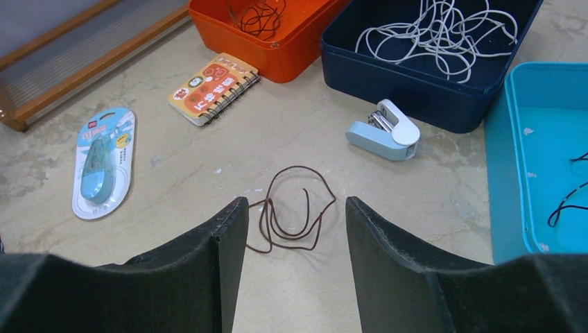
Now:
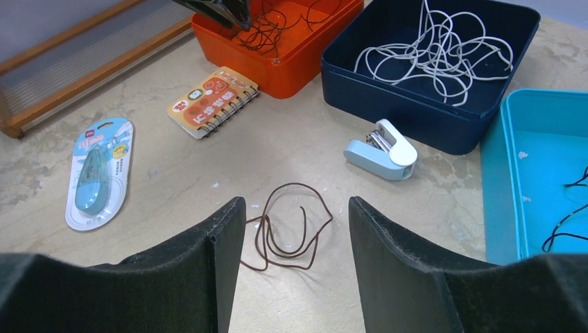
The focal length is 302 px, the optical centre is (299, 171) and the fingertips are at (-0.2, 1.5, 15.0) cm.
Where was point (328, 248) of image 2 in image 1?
[332, 229]
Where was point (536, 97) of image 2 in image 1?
[541, 70]
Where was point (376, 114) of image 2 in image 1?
[378, 95]
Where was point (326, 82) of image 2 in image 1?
[327, 64]
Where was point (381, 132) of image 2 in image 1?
[382, 112]
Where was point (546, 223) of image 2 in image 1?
[552, 198]
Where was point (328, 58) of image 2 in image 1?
[327, 39]
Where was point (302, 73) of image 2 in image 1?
[302, 57]
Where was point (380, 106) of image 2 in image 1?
[381, 86]
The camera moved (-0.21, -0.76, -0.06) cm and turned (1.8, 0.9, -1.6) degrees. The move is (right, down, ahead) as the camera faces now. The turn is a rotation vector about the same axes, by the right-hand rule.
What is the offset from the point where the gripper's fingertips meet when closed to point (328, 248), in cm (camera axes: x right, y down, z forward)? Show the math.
In image 1: (332, 229)
Lens distortion: small
Corrected for the turn = (332, 229) rotated by (-1.8, -0.9, 1.6) degrees = (326, 240)
Shift in y = 240 - 248 = -8 px, too small to triangulate
Depth ~ 27.5 cm
Right of the camera = (x - centre x) * depth / focal length = (328 - 299) * 27.5 / 302 = 2.6 cm
Down from the camera = (y - centre y) * depth / focal length = (248 - 171) * 27.5 / 302 = 7.0 cm
Offset = (right, down, depth) - fingertips = (2.6, 7.0, 27.5) - (-0.2, 1.5, 15.0) = (2.8, 5.5, 12.5) cm
Would the fingertips close on that exact spot? no
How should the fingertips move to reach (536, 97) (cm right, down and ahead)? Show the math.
In image 1: (541, 70)
Lens distortion: small
Corrected for the turn = (541, 70) rotated by (-1.8, -0.9, 1.6) degrees = (534, 88)
Shift in y = 88 - 97 = -9 px, too small to triangulate
Depth ~ 27.0 cm
Right of the camera ~ 21.5 cm
Down from the camera ~ -6.7 cm
Offset = (right, down, depth) - fingertips = (21.5, -6.7, 27.0) - (-0.2, 1.5, 15.0) = (21.7, -8.2, 12.0) cm
Would the fingertips close on that exact spot? no
